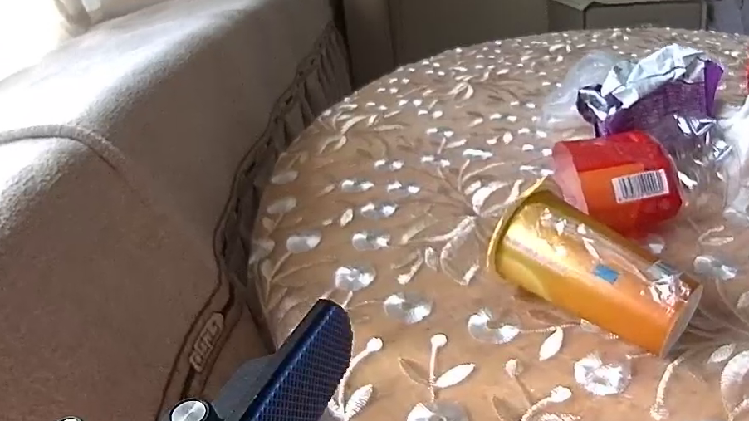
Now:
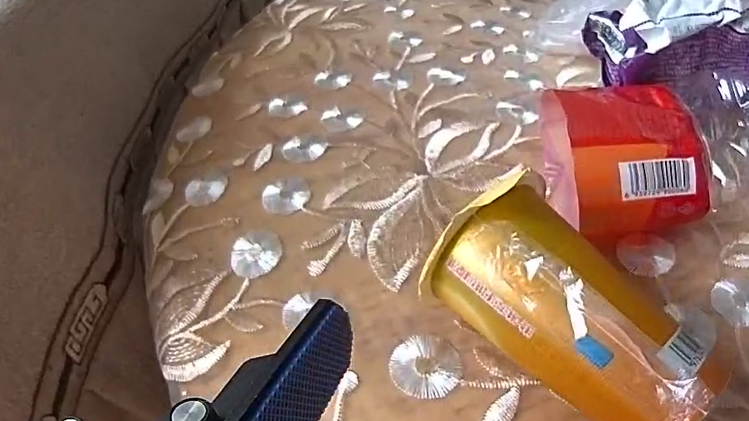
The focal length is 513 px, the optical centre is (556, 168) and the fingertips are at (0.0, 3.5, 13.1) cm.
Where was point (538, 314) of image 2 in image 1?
[569, 258]
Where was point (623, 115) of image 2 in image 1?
[610, 149]
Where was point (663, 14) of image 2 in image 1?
[630, 79]
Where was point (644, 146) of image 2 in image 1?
[628, 166]
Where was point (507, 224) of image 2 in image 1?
[540, 205]
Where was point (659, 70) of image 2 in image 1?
[636, 122]
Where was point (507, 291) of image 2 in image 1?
[547, 248]
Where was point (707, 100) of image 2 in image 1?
[672, 134]
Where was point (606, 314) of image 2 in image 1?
[611, 250]
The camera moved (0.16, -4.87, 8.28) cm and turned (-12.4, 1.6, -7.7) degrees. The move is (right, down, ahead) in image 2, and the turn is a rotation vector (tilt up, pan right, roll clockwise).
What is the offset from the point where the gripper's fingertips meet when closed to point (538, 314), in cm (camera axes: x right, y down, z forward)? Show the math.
Same point in image 1: (569, 258)
Lens distortion: small
With the camera's turn undone = (569, 258) rotated by (12.4, -1.6, 7.7) degrees = (550, 146)
Shift in y = 146 - 314 = -168 px
Pixels from centre = 146 - 168 = -22 px
Depth = (focal length * move down - pixels from centre * move ahead) / shift = (513 * (-4.87) - (-22) * 8.28) / (-168) = (-2498.31 - (-182.16)) / (-168) = -2316.15 / (-168) = 13.8 cm
Right of the camera = (x - centre x) * depth / focal length = (538 - 556) * 13.8 / 513 = -0.5 cm
Down from the camera = (y - centre y) * depth / focal length = (314 - 168) * 13.8 / 513 = 3.9 cm
From the fingertips = (right, down, depth) - fingertips = (-0.5, 3.9, 13.8) - (0.0, 3.5, 13.1) = (-0.5, 0.4, 0.7) cm
Between the fingers? maybe
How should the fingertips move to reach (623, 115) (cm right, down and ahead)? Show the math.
Same point in image 1: (610, 149)
Lens distortion: small
With the camera's turn undone = (610, 149) rotated by (12.4, -1.6, 7.7) degrees = (607, 42)
Shift in y = 42 - 115 = -73 px
Pixels from centre = 42 - 168 = -126 px
Depth = (focal length * move down - pixels from centre * move ahead) / shift = (513 * (-4.87) - (-126) * 8.28) / (-73) = (-2498.31 - (-1043.28)) / (-73) = -1455.03 / (-73) = 19.9 cm
Right of the camera = (x - centre x) * depth / focal length = (623 - 556) * 19.9 / 513 = 2.6 cm
Down from the camera = (y - centre y) * depth / focal length = (115 - 168) * 19.9 / 513 = -2.1 cm
From the fingertips = (right, down, depth) - fingertips = (2.6, -2.1, 19.9) - (0.0, 3.5, 13.1) = (2.6, -5.6, 6.8) cm
Between the fingers? no
